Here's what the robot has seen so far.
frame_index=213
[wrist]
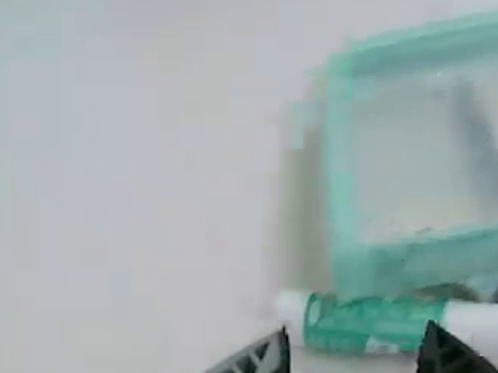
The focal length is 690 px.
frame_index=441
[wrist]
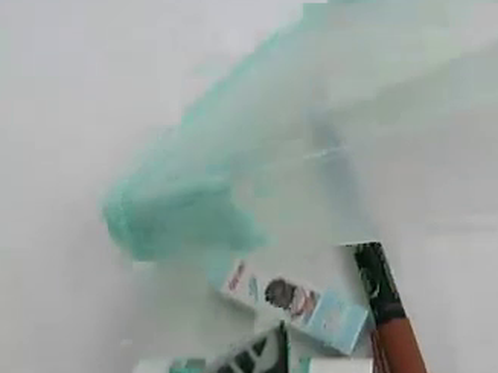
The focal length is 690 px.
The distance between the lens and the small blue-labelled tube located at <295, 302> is 239 mm.
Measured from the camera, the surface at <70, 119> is 299 mm away.
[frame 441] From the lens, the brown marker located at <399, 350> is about 227 mm away.
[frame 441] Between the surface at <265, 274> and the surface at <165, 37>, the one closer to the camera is the surface at <265, 274>.
